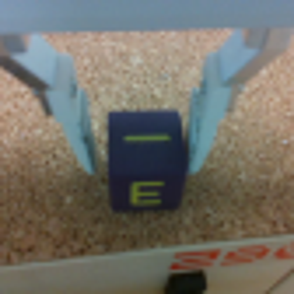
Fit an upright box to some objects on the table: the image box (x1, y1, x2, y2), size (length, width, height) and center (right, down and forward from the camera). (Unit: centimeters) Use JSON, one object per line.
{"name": "dark blue letter block", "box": [108, 112, 186, 210], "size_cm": [3.4, 3.3, 3.7], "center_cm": [-0.1, 0.9, 17.6]}

